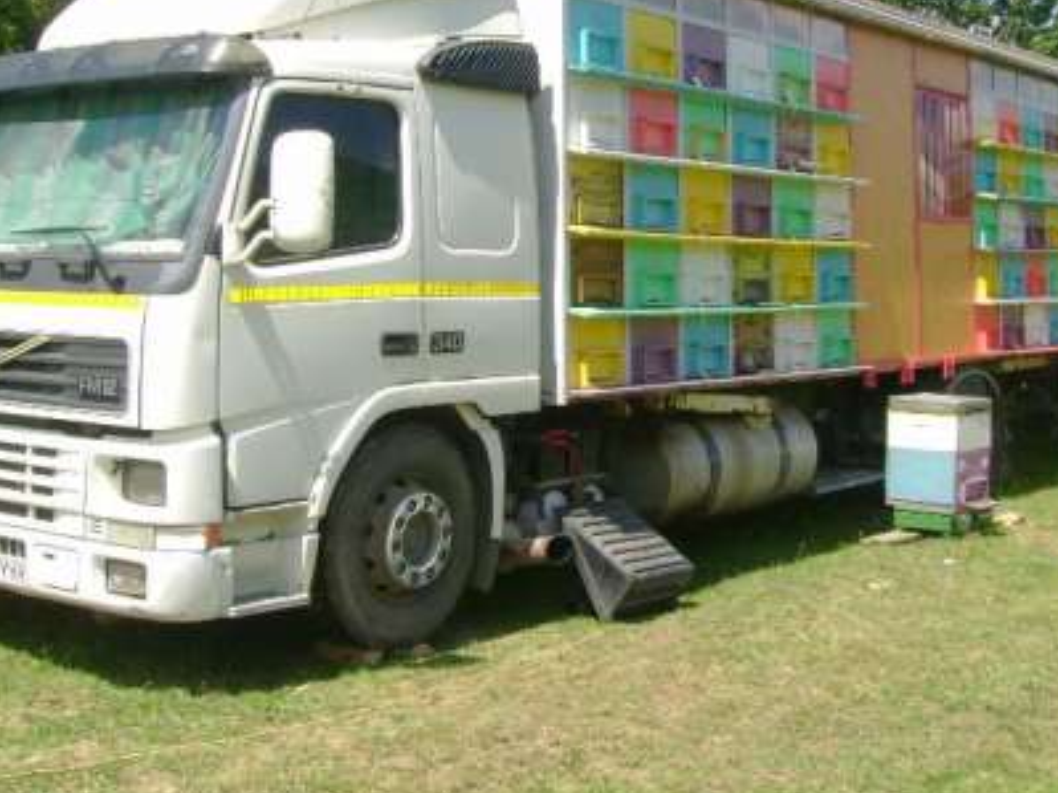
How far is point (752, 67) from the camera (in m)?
9.008
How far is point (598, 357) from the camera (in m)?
7.738
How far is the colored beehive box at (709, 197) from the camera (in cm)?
850.8
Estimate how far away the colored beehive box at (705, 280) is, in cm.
852.3
